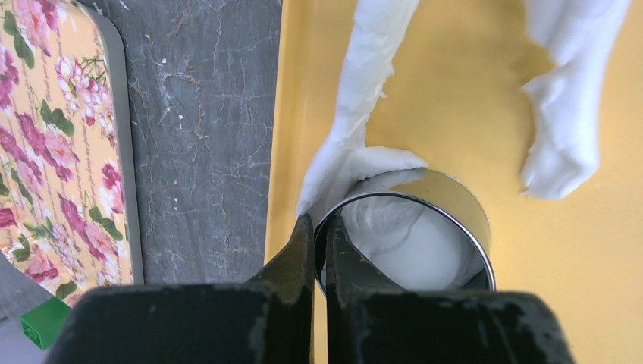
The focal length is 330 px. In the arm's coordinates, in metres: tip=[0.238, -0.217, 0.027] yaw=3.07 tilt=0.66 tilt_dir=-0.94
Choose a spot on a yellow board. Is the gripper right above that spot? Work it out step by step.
Yellow board: pixel (452, 115)
Where the gripper would land: (339, 207)
Offset right in the image ≈ 0.047 m
Offset up in the image ≈ 0.049 m
Image right, in the arm's axes = (cos(yaw), sin(yaw)) = (cos(3.07), sin(3.07)) = (-0.997, 0.072)
Image up, in the arm's axes = (-sin(yaw), cos(yaw)) = (-0.072, -0.997)
Move = offset right × image right + offset up × image up = 0.047 × (-0.997, 0.072) + 0.049 × (-0.072, -0.997) = (-0.050, -0.045) m
Target = tip + move = (0.238, -0.217) + (-0.050, -0.045) = (0.188, -0.262) m
Length of the move = √((-0.050)² + (-0.045)²) = 0.067 m
Lined up (within 0.02 m)? 0.067 ≥ 0.02, so no
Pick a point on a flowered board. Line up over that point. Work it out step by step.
Flowered board: pixel (63, 224)
Where the gripper would land: (339, 207)
Offset right in the image ≈ -0.271 m
Offset up in the image ≈ -0.073 m
Image right, in the arm's axes = (cos(yaw), sin(yaw)) = (cos(3.07), sin(3.07)) = (-0.997, 0.072)
Image up, in the arm's axes = (-sin(yaw), cos(yaw)) = (-0.072, -0.997)
Move = offset right × image right + offset up × image up = -0.271 × (-0.997, 0.072) + (-0.073) × (-0.072, -0.997) = (0.275, 0.053) m
Target = tip + move = (0.238, -0.217) + (0.275, 0.053) = (0.513, -0.164) m
Length of the move = √(0.275² + 0.053²) = 0.280 m
Lined up before the move (within 0.02 m)? 0.280 ≥ 0.02, so no
